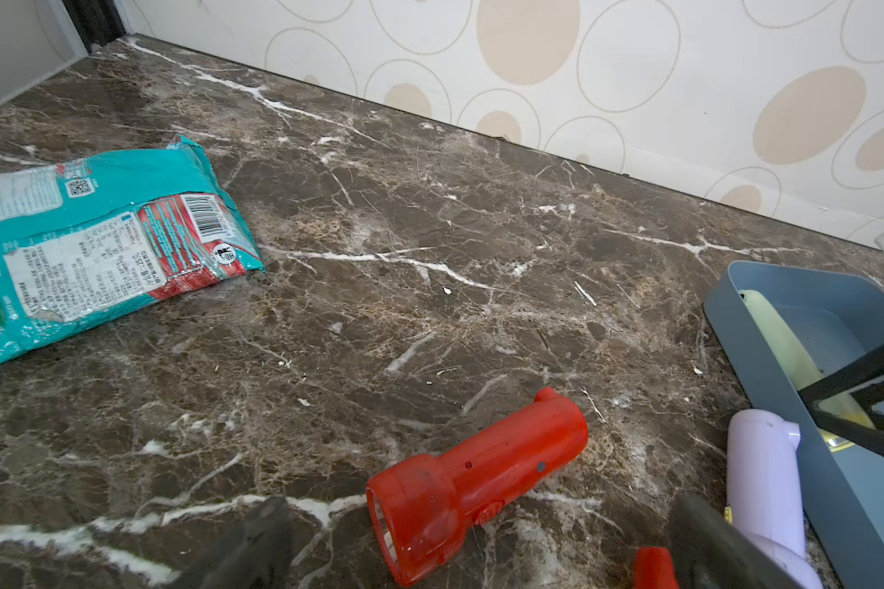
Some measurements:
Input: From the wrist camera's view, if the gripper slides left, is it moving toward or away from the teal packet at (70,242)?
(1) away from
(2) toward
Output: 2
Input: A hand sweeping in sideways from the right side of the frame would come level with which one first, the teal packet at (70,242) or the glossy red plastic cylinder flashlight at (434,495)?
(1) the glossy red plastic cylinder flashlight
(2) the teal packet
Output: 1
